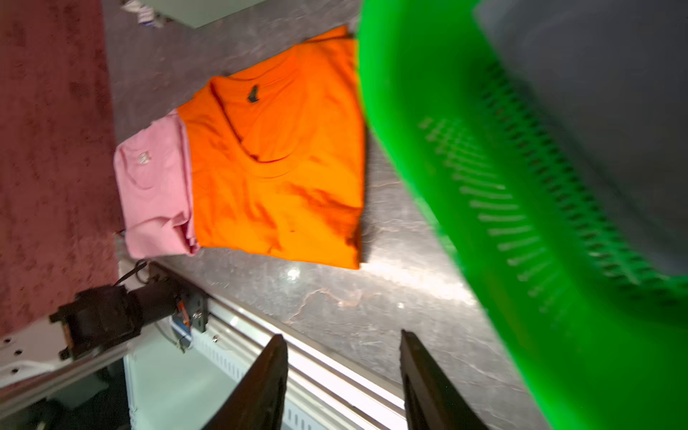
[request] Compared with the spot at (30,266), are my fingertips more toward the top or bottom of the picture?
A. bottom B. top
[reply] A
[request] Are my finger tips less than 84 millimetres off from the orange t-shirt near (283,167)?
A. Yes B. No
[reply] B
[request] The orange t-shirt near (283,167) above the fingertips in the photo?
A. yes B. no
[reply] A
